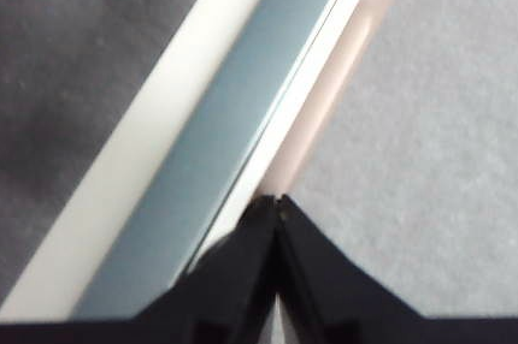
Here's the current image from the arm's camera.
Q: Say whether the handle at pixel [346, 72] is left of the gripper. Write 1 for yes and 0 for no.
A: 0
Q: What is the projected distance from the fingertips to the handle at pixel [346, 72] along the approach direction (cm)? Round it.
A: Roughly 4 centimeters.
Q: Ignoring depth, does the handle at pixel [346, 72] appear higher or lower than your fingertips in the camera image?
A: Higher.
